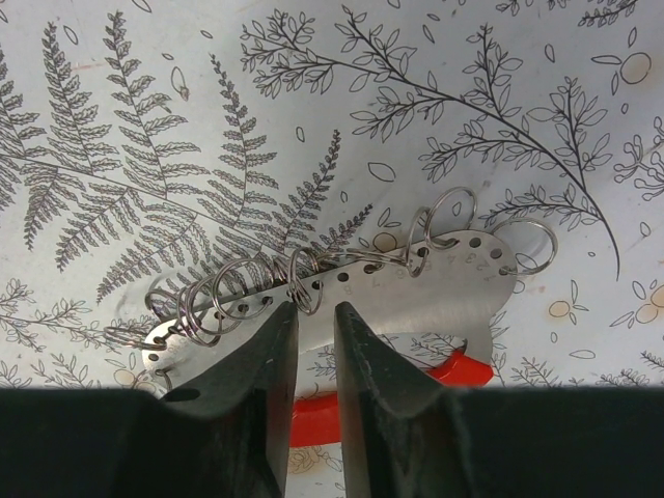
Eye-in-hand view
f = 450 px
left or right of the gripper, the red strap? Right.
